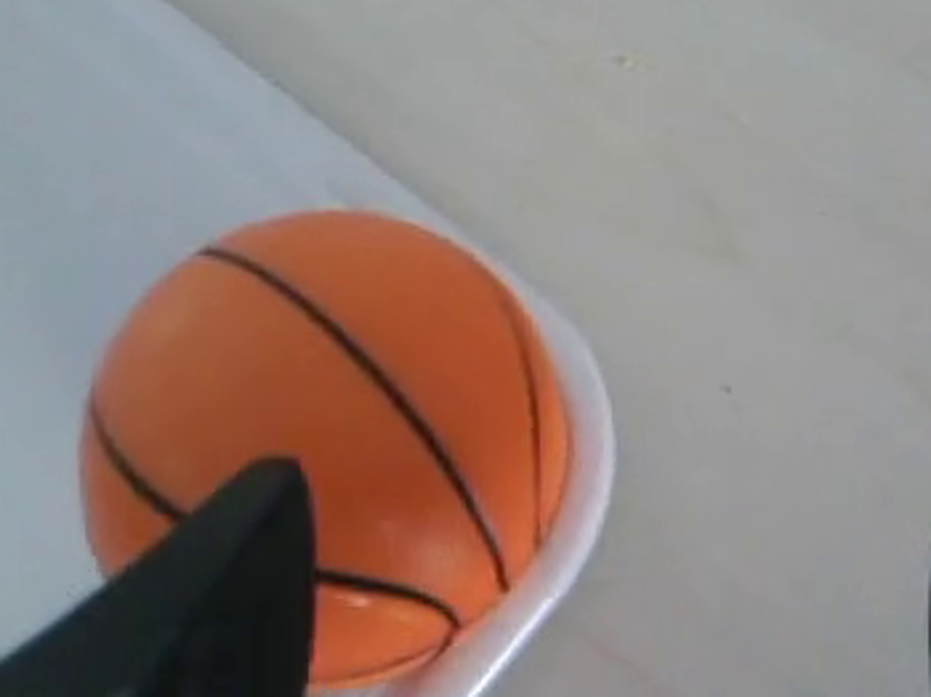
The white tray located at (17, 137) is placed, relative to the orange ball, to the left in this shot.
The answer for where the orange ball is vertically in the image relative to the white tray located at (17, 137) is down.
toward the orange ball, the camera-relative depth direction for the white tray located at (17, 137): closer
